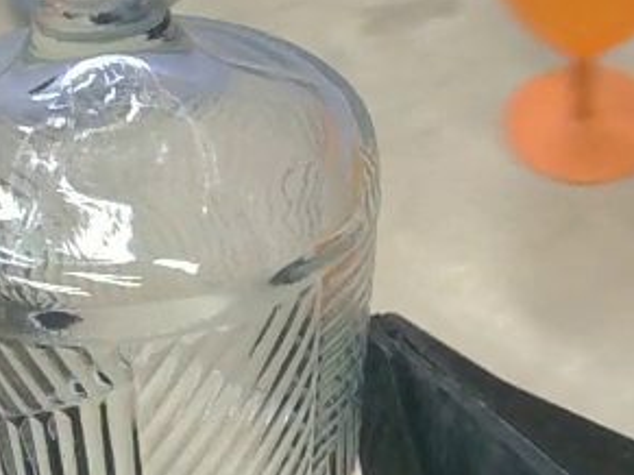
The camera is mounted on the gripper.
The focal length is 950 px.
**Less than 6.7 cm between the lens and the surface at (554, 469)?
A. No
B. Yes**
A.

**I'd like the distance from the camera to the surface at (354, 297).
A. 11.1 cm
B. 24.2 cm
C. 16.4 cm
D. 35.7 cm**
A.

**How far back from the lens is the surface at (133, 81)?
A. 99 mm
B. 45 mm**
A.

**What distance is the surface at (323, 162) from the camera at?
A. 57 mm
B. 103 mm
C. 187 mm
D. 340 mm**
B.

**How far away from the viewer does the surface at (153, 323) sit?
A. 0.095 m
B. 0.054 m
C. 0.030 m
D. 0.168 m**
A.

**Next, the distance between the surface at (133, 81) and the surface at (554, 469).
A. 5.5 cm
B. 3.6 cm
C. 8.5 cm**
A.

